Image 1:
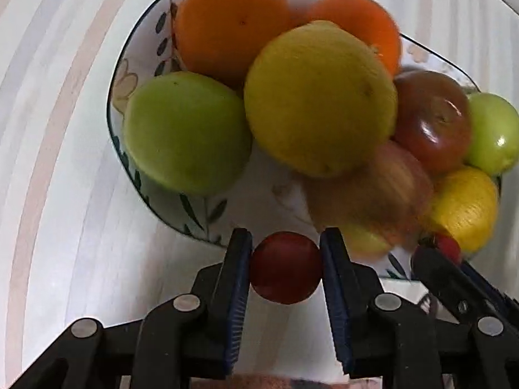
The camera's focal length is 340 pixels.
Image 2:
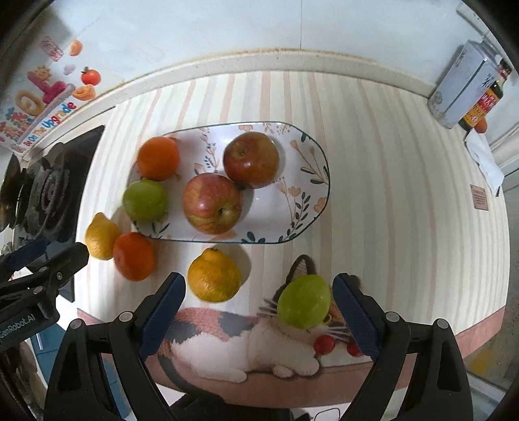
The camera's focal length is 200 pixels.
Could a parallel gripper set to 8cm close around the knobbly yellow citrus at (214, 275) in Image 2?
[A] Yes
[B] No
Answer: A
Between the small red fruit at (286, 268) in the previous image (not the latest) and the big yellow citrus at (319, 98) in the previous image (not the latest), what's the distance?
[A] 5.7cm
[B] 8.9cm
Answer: A
